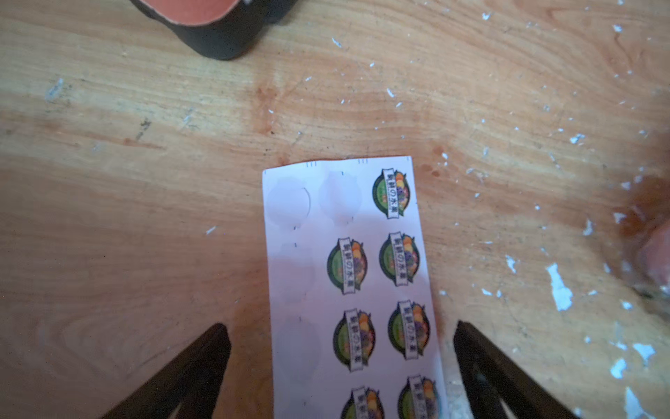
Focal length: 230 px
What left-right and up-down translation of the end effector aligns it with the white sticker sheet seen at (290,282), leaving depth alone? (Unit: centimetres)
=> 2.2 cm to the left, 1.0 cm up.
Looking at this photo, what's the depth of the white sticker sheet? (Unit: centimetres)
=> 10.6 cm.
